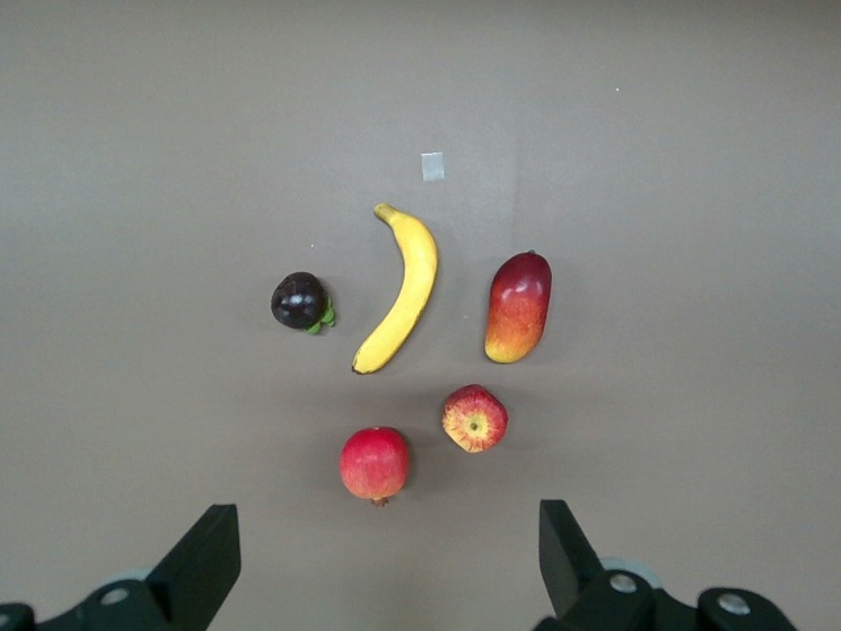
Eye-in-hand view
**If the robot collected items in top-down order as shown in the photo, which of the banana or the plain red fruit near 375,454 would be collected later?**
the plain red fruit

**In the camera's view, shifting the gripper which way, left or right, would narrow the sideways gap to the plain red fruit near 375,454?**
left

